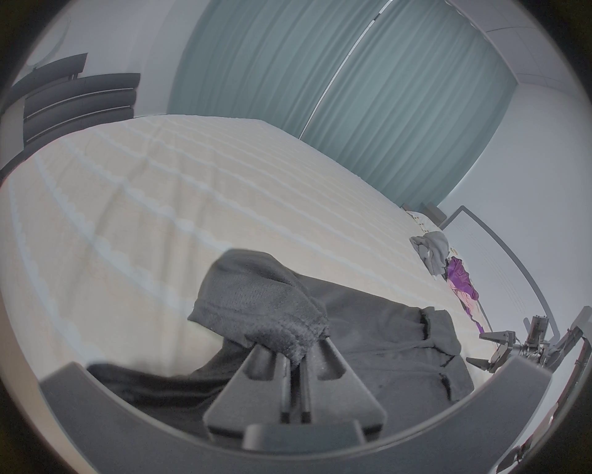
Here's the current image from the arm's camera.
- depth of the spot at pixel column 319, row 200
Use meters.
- 0.387 m
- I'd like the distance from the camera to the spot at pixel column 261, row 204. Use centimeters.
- 25.9 cm
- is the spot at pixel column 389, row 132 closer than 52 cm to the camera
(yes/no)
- No
